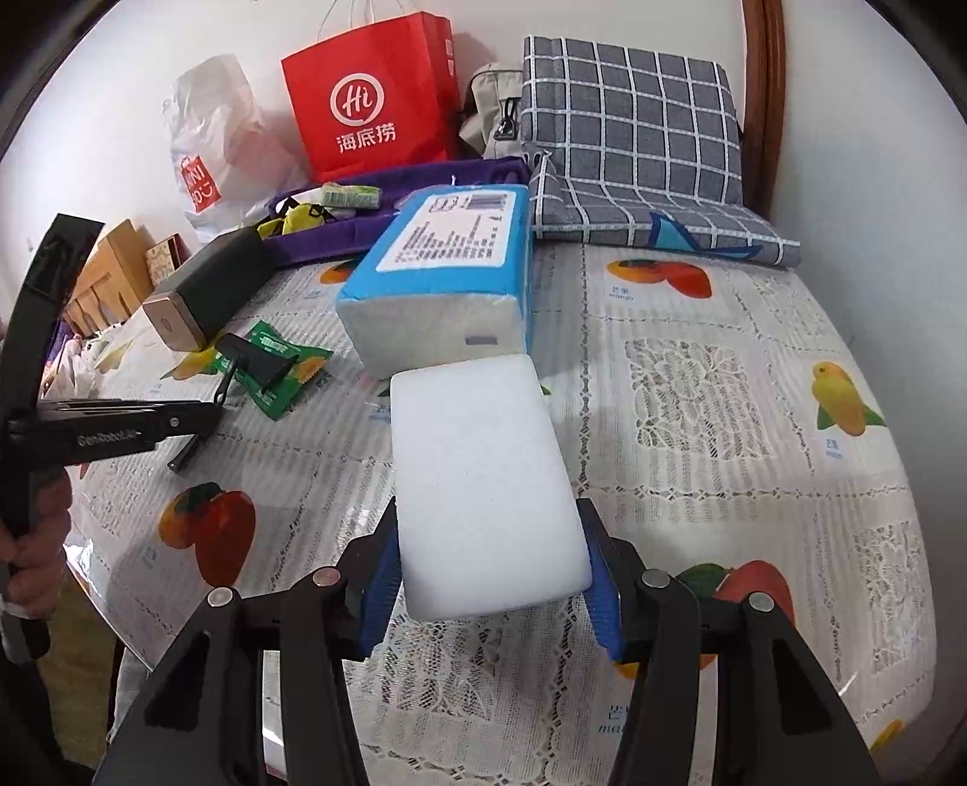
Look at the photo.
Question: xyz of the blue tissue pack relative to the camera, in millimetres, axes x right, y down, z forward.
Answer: -22, -52, 153

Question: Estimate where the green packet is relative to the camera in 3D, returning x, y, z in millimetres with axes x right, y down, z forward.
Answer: -126, -9, 193

